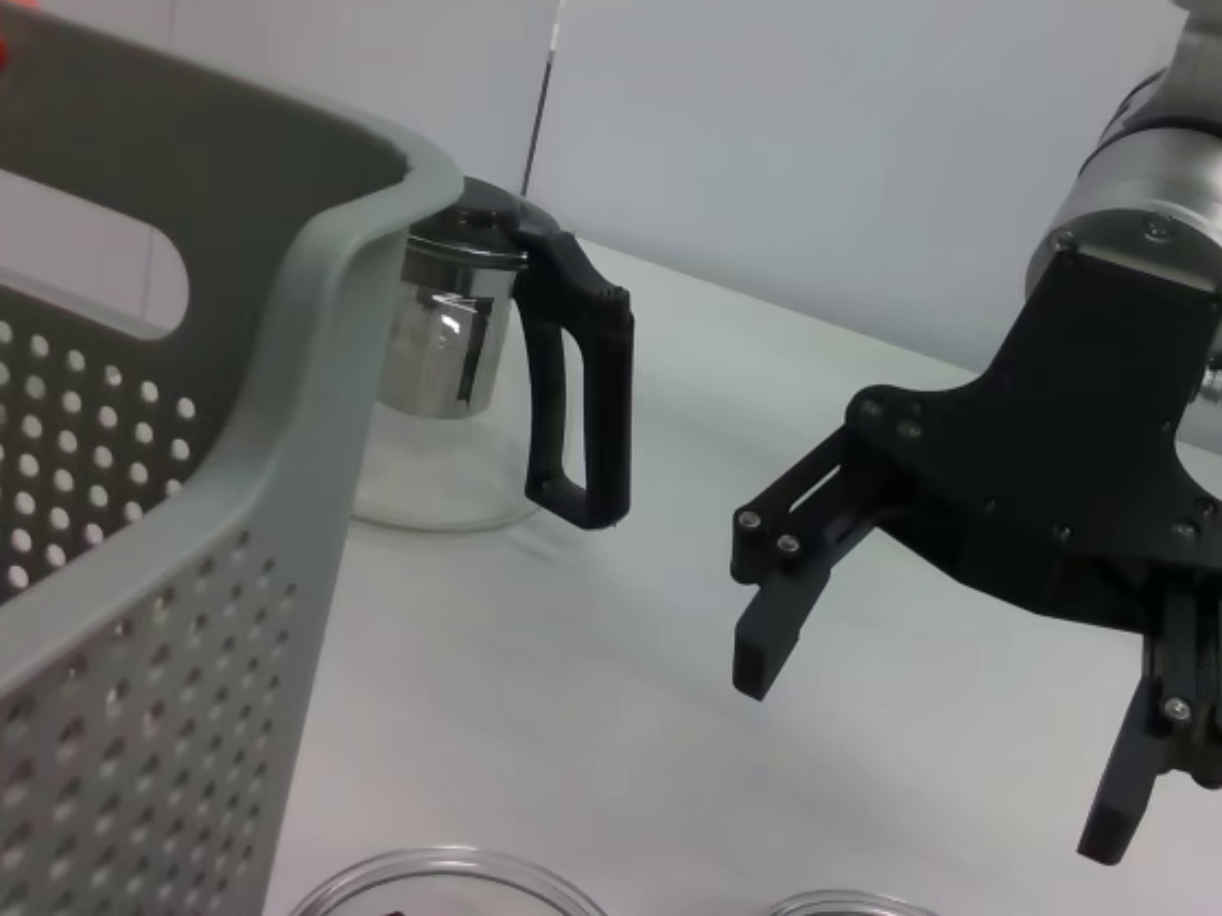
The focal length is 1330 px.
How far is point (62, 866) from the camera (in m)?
0.189
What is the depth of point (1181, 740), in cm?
27.2
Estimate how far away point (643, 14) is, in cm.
86.0
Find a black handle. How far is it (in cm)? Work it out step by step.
Pixel: (560, 291)
Opposite edges: (569, 234), (586, 528)
Apparent size = √((586 − 569)² + (528 − 234)²) = 294 px
Actual size ≈ 10.9 cm
Depth = focal length × actual size ÷ apparent size = 1330 × 10.9 ÷ 294 = 49.3 cm
